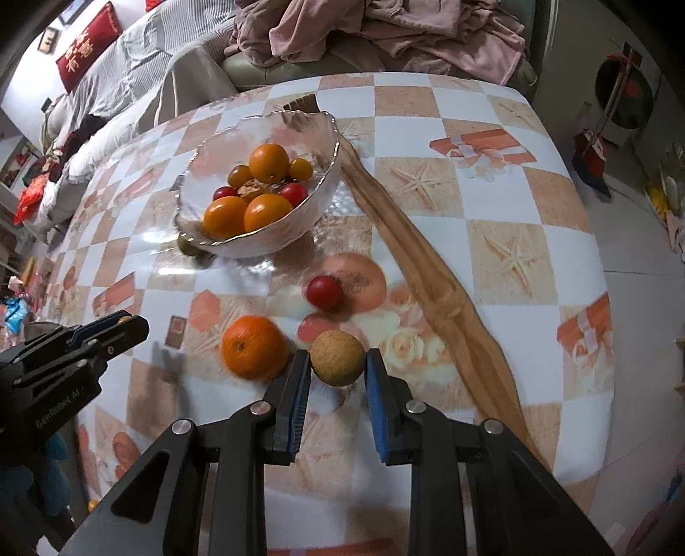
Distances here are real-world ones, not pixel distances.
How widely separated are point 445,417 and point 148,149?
1.594 feet

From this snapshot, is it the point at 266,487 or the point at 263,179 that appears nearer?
the point at 266,487

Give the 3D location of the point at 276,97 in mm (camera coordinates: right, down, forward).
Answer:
(-73, -238, 253)

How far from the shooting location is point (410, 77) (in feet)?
0.74

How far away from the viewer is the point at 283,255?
178mm

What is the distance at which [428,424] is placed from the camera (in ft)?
0.22

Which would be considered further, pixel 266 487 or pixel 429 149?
pixel 429 149

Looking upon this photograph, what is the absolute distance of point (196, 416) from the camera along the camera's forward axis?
5.90 inches

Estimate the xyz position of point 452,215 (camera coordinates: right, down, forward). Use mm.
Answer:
(82, -54, 167)

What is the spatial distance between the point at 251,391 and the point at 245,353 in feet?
0.13

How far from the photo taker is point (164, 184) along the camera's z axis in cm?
24.6

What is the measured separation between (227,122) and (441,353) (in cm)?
33.7

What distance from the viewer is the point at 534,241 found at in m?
0.15

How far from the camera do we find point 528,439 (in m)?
0.10

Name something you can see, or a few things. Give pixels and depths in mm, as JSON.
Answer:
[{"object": "red cherry tomato", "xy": [324, 292], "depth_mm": 148}, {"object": "tan longan", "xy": [337, 358], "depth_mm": 108}, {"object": "long wooden tray", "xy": [428, 265], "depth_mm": 147}]

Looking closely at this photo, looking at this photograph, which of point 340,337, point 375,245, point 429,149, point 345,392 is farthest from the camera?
point 429,149

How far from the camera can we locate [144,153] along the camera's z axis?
29.7cm

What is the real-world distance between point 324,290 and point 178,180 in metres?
0.23
